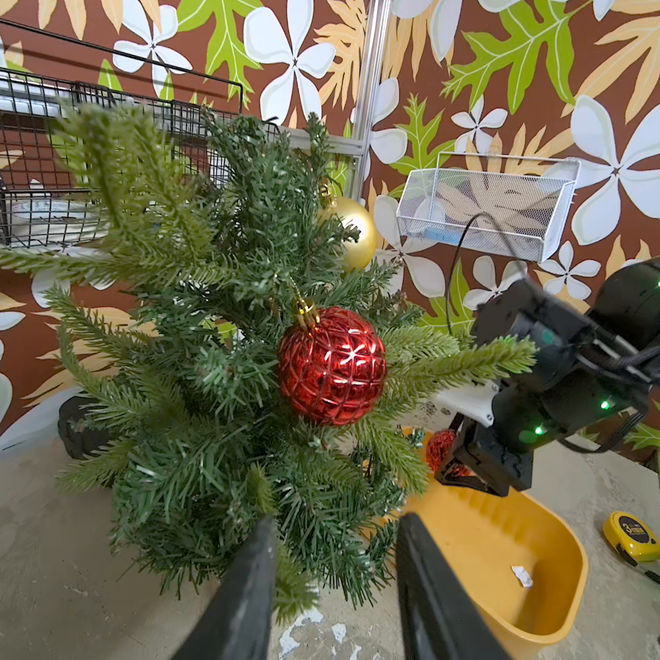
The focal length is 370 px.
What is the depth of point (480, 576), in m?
0.415
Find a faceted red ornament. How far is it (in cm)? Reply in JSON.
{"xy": [331, 358], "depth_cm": 16.2}
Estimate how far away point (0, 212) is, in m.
0.283
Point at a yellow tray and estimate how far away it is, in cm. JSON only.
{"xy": [492, 534], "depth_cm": 46.3}
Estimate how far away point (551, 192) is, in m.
0.658
